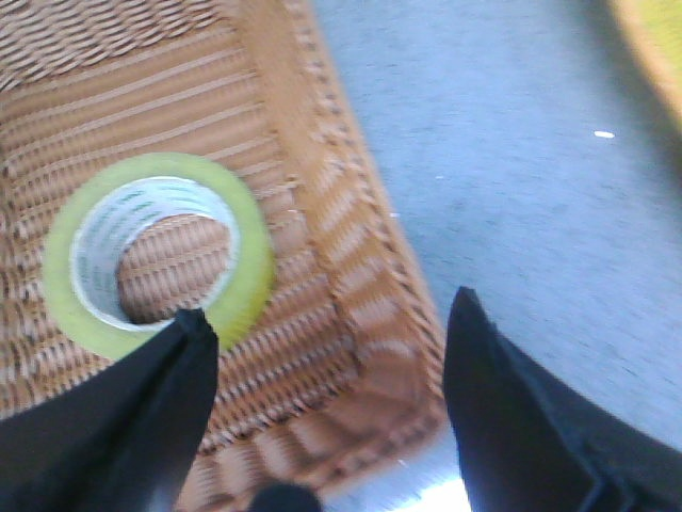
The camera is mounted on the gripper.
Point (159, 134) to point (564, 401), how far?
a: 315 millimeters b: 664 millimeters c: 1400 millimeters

a: 315 millimeters

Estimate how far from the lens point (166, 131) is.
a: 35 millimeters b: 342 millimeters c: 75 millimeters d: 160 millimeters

b: 342 millimeters

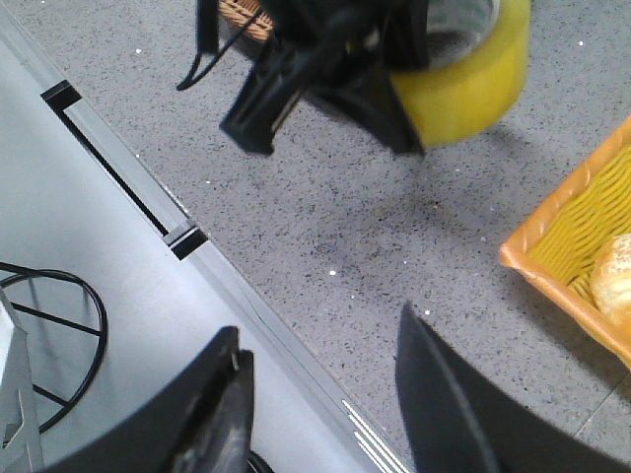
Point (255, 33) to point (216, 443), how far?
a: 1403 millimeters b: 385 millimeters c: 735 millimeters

b: 385 millimeters

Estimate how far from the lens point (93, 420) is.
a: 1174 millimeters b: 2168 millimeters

a: 1174 millimeters

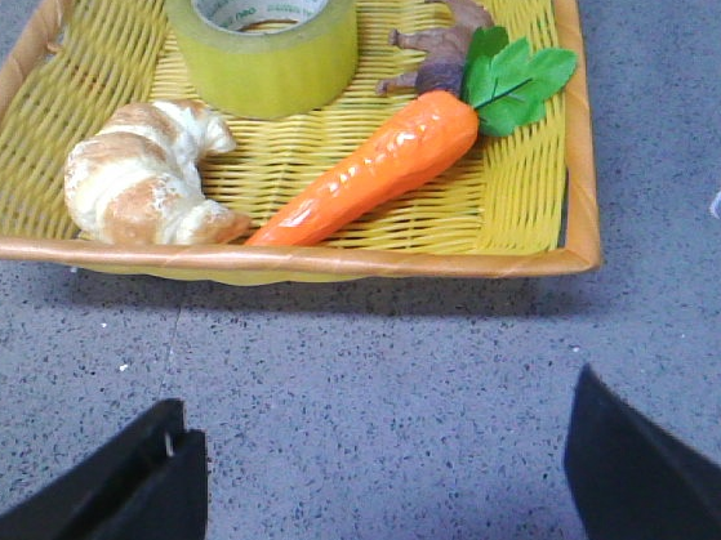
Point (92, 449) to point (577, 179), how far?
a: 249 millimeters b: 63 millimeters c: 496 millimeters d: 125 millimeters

a: 249 millimeters

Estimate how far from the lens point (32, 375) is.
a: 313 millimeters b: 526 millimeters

a: 313 millimeters

